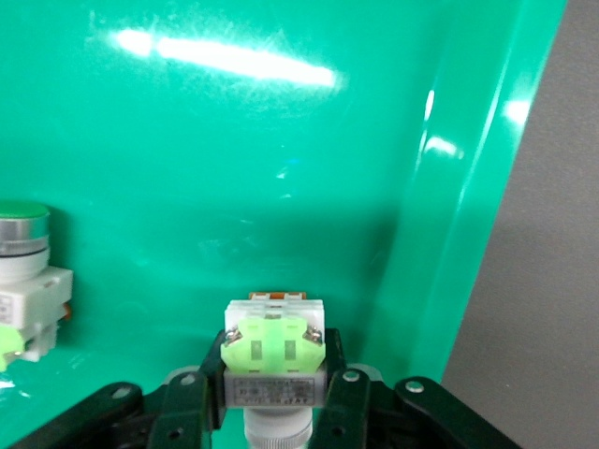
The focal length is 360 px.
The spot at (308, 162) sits 16 centimeters from the camera.
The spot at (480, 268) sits 17 centimeters from the camera.
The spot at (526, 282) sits 17 centimeters from the camera.
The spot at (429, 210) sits 14 centimeters from the camera.
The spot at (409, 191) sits 16 centimeters from the camera.
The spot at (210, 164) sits 16 centimeters from the camera.
